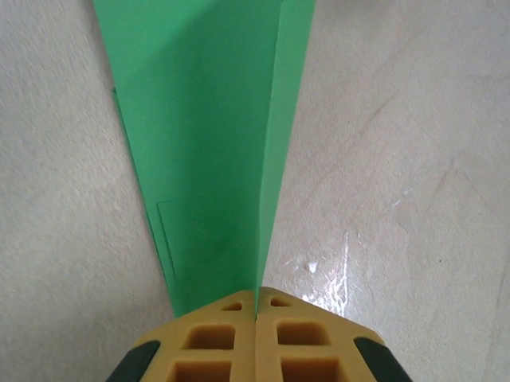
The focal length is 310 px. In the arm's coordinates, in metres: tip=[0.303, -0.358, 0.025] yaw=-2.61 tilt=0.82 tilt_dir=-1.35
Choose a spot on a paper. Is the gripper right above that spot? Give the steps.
Paper: pixel (207, 144)
Spot straight below the gripper: (247, 301)
Error right in the picture: about -0.017 m
Error up in the picture: about 0.050 m
Picture right, in the arm's axes = (cos(yaw), sin(yaw)) = (cos(-2.61), sin(-2.61)) = (-0.862, -0.507)
Picture up, in the arm's axes = (-sin(yaw), cos(yaw)) = (0.507, -0.862)
Move = error right * picture right + error up * picture up = -0.017 * (-0.862, -0.507) + 0.050 * (0.507, -0.862) = (0.040, -0.034) m
Goal = tip + move = (0.303, -0.358) + (0.040, -0.034) = (0.343, -0.392) m
Distance to move = sqrt(0.040^2 + (-0.034)^2) = 0.052 m
Lined up (within 0.02 m)? 0.052 >= 0.02, so no
